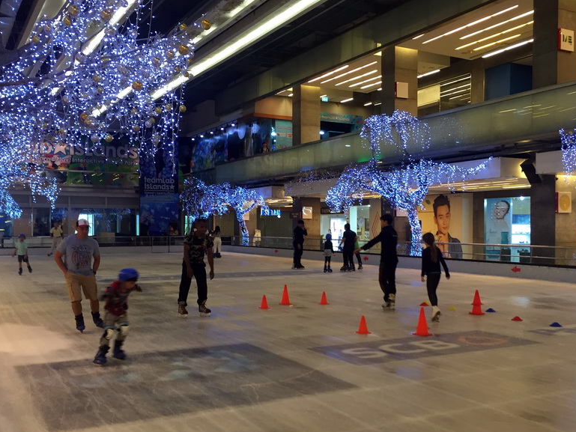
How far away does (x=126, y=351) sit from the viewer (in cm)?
823

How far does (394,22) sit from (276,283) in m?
13.5

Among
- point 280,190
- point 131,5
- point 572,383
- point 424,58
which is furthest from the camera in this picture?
point 280,190

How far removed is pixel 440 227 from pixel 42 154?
58.8 feet

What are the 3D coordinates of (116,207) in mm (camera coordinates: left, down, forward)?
(12815, -592, 46405)

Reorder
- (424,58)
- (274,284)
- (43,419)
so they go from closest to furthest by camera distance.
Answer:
(43,419), (274,284), (424,58)

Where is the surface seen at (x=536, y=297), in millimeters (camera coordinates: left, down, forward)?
(-5951, 1952, 14215)

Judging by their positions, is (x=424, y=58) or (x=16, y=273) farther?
(x=424, y=58)

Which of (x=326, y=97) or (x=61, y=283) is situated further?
(x=326, y=97)

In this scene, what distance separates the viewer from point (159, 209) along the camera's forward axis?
44.2 m

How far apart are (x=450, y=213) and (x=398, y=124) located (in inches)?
263

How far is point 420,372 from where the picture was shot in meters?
6.94

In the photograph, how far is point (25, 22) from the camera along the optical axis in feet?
46.5

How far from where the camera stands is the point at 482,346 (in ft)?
27.7

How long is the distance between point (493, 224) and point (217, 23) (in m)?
16.8

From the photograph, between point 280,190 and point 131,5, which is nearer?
point 131,5

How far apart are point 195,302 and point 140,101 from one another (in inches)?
210

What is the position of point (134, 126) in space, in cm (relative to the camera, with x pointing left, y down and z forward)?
(287, -168, 1167)

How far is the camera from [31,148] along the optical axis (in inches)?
803

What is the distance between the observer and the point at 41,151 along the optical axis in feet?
71.7

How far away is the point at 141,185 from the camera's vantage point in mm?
43032

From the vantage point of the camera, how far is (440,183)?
23545mm

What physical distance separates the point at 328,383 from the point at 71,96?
20.7 ft
